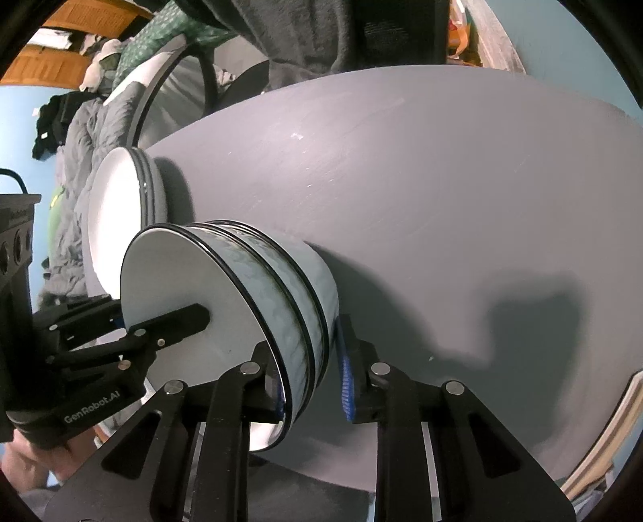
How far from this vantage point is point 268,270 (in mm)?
86

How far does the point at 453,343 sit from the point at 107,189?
16.07 inches

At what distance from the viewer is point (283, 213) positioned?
0.172 m

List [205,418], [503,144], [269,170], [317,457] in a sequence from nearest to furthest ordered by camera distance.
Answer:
1. [205,418]
2. [503,144]
3. [269,170]
4. [317,457]

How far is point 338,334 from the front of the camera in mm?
109

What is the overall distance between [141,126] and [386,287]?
53.6cm

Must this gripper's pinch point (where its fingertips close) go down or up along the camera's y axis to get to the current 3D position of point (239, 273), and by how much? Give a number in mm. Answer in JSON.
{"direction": "up", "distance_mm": 33}

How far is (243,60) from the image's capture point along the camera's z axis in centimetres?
91.9

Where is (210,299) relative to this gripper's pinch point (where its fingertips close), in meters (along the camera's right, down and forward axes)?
(-0.062, -0.013, 0.011)

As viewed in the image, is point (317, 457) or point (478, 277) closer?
point (478, 277)

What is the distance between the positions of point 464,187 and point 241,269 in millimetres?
129

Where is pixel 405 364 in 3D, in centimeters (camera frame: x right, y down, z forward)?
(6.4, 7.1, 15.0)

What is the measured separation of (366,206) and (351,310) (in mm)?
68

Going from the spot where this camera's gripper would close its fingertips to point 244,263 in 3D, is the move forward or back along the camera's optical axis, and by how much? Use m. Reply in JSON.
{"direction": "back", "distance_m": 0.050}

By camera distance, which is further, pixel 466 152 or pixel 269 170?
pixel 269 170

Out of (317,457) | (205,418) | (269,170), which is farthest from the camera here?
(317,457)

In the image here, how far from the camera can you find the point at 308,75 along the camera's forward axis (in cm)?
32.7

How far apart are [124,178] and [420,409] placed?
346mm

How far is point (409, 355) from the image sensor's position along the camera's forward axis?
148 millimetres

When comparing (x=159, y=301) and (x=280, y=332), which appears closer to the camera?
(x=280, y=332)

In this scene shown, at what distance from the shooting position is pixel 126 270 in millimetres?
99

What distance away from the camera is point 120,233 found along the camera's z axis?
263mm

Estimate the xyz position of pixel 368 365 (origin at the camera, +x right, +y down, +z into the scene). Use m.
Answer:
(0.020, 0.037, 0.081)

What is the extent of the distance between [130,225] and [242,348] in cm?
23.7

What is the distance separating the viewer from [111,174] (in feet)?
0.734

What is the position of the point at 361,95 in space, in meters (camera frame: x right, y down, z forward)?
(0.034, -0.110, 0.137)

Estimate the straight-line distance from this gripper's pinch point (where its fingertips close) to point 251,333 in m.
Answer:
0.042
